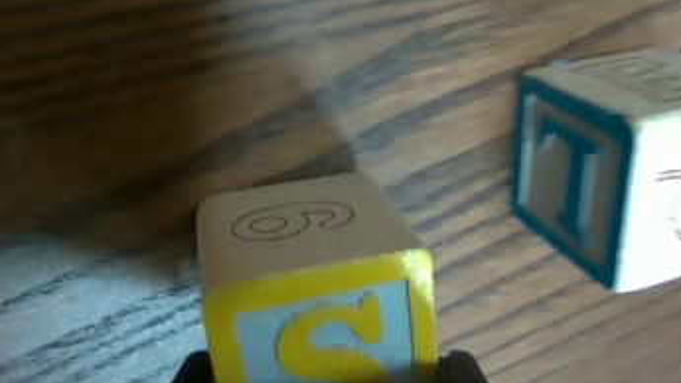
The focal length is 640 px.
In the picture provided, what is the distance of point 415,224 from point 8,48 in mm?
74

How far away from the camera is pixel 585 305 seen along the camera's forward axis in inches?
5.73

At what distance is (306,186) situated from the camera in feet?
0.347

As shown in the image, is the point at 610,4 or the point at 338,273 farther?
the point at 610,4

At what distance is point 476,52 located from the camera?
0.110m

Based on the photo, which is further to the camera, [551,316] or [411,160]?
[551,316]

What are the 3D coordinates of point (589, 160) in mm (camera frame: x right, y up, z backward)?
(39, 5, -101)

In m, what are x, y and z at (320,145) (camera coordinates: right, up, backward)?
(-0.003, 0.008, -0.108)

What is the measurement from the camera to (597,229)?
10.2 centimetres

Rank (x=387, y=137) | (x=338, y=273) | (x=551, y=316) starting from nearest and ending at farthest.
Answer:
(x=338, y=273) < (x=387, y=137) < (x=551, y=316)

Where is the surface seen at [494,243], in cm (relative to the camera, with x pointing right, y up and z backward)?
(3.0, -1.0, -12.9)

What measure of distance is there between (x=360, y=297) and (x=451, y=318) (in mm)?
58

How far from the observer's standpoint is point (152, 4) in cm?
8.9

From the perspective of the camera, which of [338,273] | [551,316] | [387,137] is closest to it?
[338,273]

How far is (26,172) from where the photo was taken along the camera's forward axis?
0.306 ft

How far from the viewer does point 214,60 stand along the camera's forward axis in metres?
0.095

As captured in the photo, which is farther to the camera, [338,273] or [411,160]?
[411,160]

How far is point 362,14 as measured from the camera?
0.100m

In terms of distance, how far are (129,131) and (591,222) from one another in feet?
0.241

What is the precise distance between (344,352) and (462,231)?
5.0cm

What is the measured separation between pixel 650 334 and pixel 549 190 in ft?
0.226

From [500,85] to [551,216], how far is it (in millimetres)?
25

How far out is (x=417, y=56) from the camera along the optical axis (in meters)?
0.107
